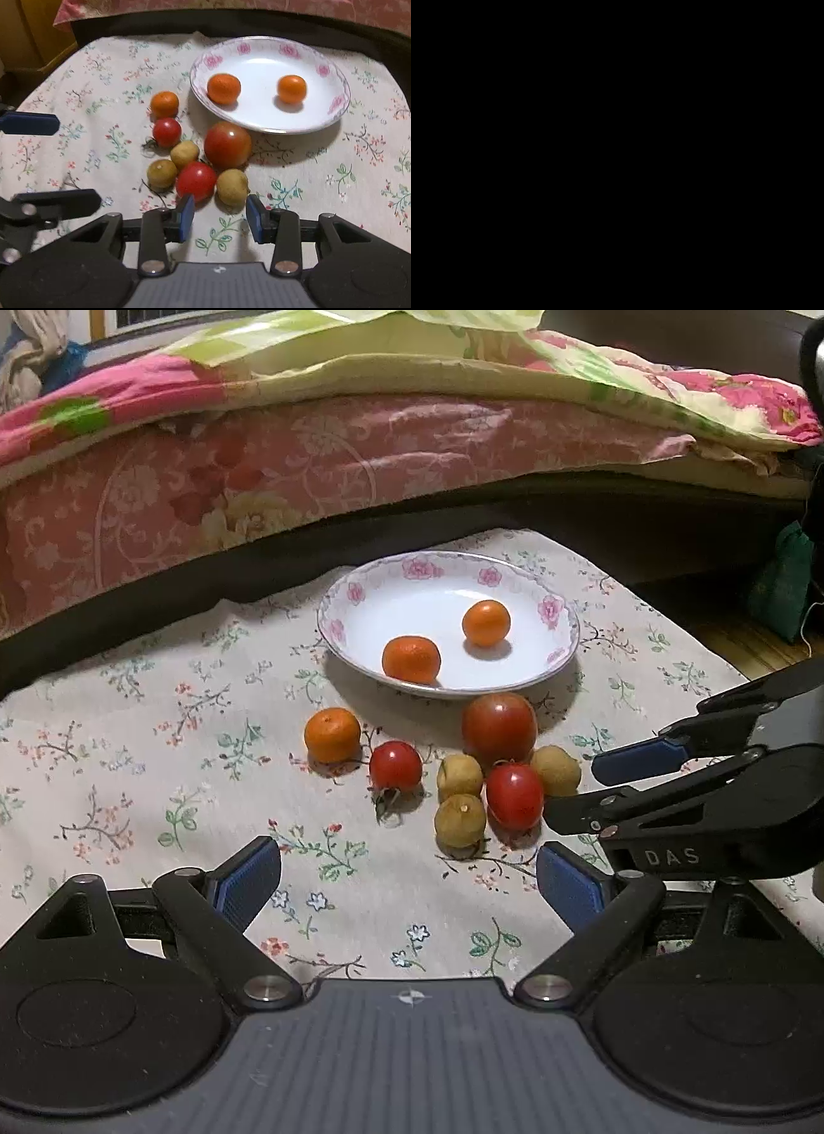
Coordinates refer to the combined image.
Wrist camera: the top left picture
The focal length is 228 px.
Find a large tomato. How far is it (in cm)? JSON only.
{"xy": [228, 143], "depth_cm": 19.0}
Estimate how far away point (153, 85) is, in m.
0.289
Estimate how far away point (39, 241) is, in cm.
15.9
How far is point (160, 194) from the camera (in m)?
0.200
